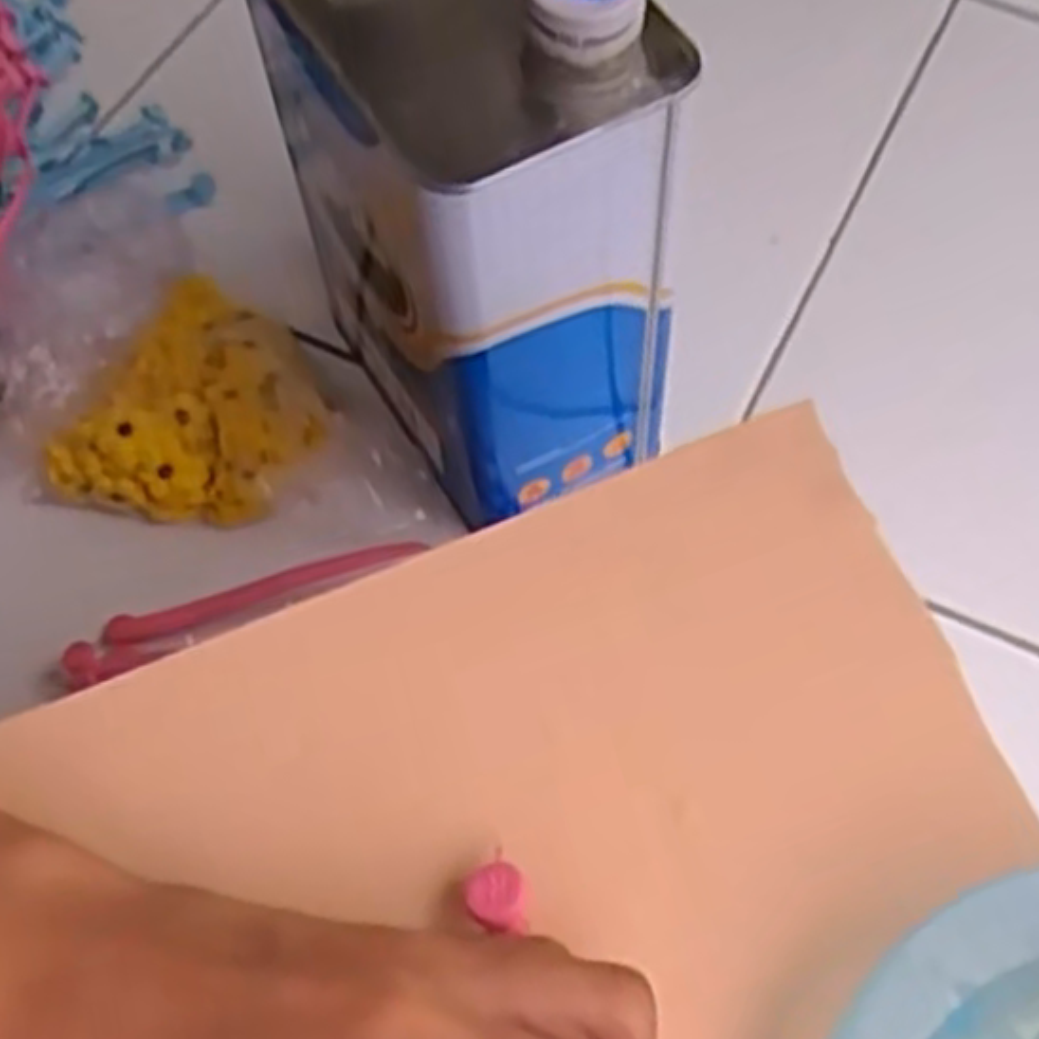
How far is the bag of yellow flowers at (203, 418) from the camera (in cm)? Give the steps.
Endpoints: (265, 315), (102, 510)
Actual size: about 11.9 cm
Apparent size = sqrt((265 - 102)^2 + (510 - 315)^2) = 254 px
Focal length: about 1260 px
Distance = focal length * actual size / apparent size = 1260 * 11.9 / 254 = 59.0 cm
